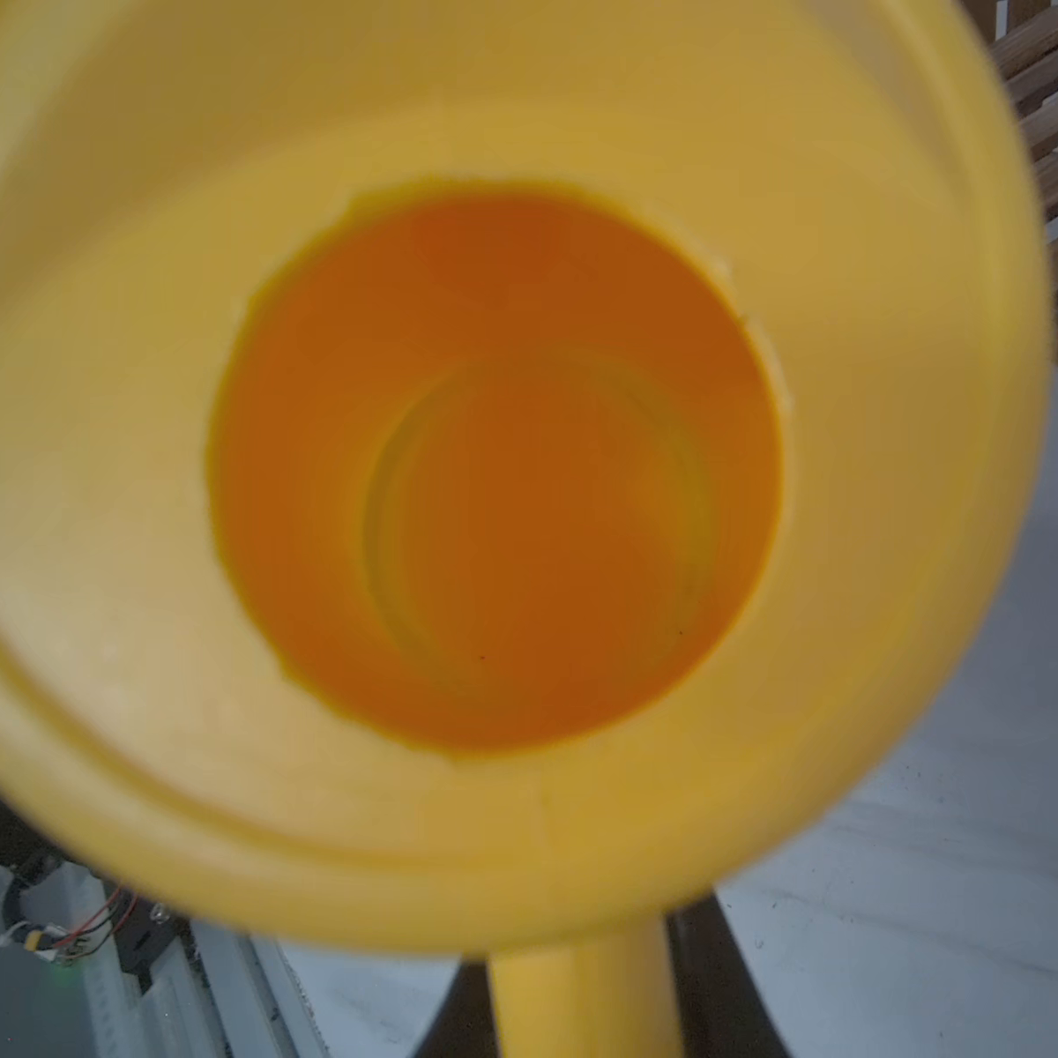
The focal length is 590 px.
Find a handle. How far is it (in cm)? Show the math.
Pixel: (582, 997)
Edges: (495, 1010), (674, 985)
Size in the image = √((674 − 495)² + (1010 − 985)²) = 181 px
True size ≈ 1.8 cm
Depth = focal length × true size ÷ size in the image = 590 × 1.8 ÷ 181 = 5.9 cm
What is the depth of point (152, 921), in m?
0.384
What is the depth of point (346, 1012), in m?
0.307
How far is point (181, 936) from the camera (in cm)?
38.2
